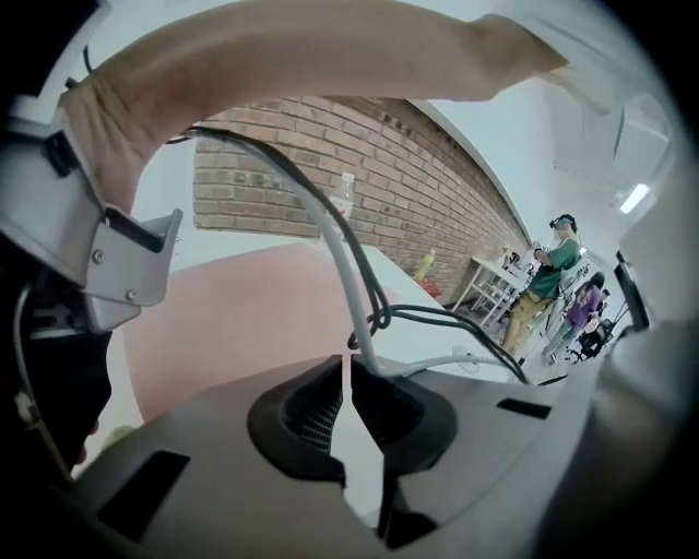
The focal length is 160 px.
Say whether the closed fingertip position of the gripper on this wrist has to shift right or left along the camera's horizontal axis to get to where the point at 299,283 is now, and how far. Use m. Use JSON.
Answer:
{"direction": "left", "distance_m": 0.074}

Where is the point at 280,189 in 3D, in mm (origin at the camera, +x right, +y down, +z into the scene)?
(-267, -350, 587)

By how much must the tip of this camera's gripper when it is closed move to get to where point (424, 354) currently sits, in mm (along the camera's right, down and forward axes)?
(123, 78, 142)

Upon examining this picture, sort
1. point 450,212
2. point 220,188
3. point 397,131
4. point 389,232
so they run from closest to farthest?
point 220,188, point 397,131, point 389,232, point 450,212

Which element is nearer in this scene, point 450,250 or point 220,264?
point 220,264

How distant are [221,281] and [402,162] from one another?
898 millimetres

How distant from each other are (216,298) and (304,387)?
151 millimetres

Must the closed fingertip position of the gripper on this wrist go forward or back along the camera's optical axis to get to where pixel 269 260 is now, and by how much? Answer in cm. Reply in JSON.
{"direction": "forward", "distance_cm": 14.1}

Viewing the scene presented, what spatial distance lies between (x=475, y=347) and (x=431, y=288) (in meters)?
0.84

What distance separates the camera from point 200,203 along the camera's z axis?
19.01 inches

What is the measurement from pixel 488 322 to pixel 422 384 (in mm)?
2995

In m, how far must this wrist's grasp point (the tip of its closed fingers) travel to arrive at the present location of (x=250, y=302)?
0.13

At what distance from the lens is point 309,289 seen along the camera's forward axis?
0.22 m

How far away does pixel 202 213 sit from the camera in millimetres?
505

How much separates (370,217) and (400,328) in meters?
0.66

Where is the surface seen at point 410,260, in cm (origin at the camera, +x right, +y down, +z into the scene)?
(44.6, -12.0, 112.7)

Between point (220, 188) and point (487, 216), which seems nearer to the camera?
point (220, 188)

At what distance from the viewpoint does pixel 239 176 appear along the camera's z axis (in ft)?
1.63

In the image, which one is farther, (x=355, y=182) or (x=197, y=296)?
(x=355, y=182)

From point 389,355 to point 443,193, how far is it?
110.5 cm

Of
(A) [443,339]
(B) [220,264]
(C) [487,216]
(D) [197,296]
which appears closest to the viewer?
(D) [197,296]

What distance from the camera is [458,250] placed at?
1.33 m

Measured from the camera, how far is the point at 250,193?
21.66 inches

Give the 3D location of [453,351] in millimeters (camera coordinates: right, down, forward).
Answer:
(206, 143, 272)

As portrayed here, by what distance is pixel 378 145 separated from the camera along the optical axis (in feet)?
2.04

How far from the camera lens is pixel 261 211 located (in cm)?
60.5

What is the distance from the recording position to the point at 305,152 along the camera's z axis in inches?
21.37
